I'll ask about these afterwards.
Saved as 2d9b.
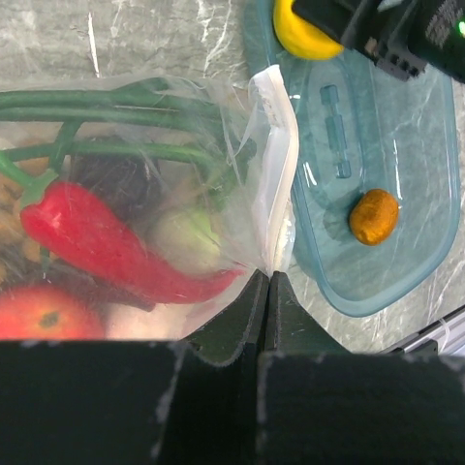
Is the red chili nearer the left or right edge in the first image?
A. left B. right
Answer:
A.
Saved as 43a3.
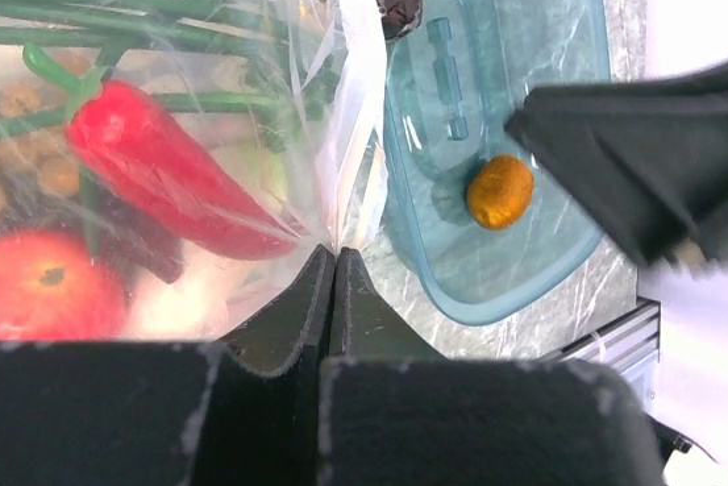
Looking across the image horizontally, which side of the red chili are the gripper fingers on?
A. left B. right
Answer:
B.
